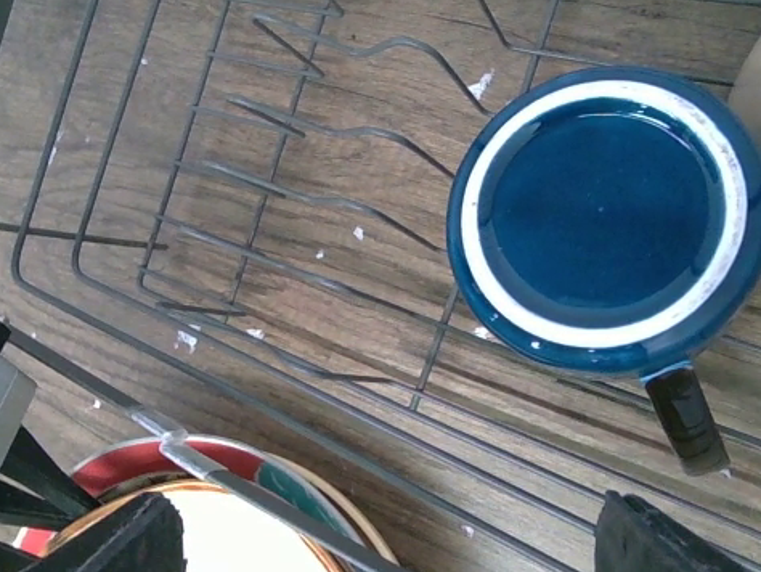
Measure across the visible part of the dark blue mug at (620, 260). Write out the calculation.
Actual size ≈ 7.9 cm
Edge pixels: (447, 227), (754, 286)
Size in the image = √((754 − 447)² + (286 − 227)²) = 313 px
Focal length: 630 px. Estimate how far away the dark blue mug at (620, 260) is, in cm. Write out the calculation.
Distance = focal length × actual size ÷ size in the image = 630 × 7.9 ÷ 313 = 15.9 cm
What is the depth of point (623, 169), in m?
0.159
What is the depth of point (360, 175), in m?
0.305
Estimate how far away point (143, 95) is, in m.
0.365
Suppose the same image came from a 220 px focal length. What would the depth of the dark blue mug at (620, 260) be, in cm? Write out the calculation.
Distance = focal length × actual size ÷ size in the image = 220 × 7.9 ÷ 313 = 5.6 cm
